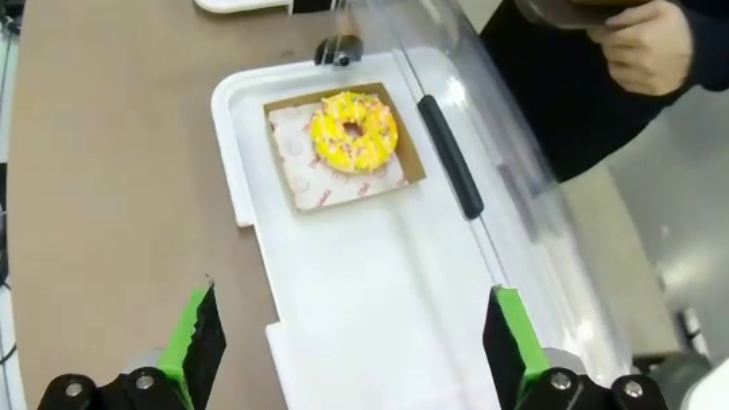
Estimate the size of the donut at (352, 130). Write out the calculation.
Actual span ≈ 9.4 cm
Edges: (310, 132), (398, 132)
Apparent span = 398 − 310 = 88 px
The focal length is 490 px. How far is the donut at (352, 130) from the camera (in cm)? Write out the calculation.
Depth = focal length × actual span / apparent span = 490 × 9.4 / 88 = 52.3 cm
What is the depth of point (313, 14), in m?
0.637
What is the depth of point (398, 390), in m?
0.427
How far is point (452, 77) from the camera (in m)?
0.607
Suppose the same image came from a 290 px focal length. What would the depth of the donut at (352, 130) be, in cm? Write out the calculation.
Depth = focal length × actual span / apparent span = 290 × 9.4 / 88 = 31.0 cm
